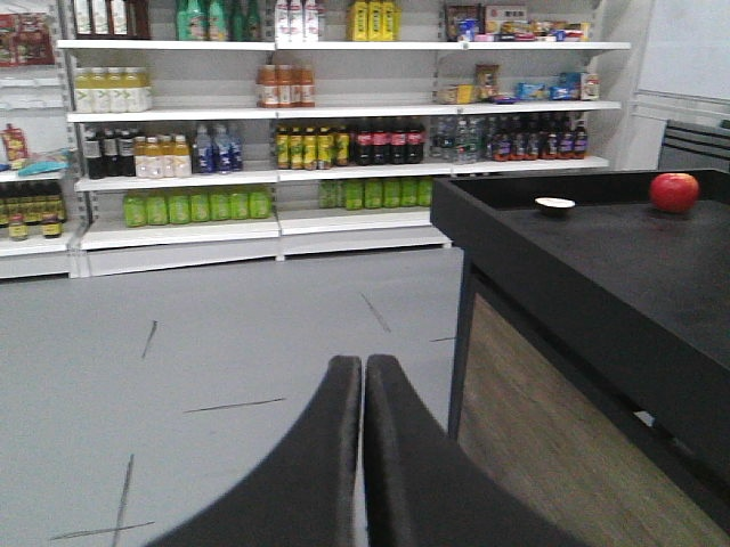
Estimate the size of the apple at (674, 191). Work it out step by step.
Physical size ≈ 8.4 cm
Edge pixels: (674, 173), (674, 212)
Size in the image = 212 - 173 = 39 px
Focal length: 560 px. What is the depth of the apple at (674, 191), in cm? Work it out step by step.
Distance = focal length · physical size / size in the image = 560 · 8.4 / 39 = 120.6 cm
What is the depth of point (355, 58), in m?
2.912
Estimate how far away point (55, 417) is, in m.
1.629
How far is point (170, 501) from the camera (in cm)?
133.5
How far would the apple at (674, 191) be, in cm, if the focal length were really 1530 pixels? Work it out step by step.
Distance = focal length · physical size / size in the image = 1530 · 8.4 / 39 = 329.5 cm
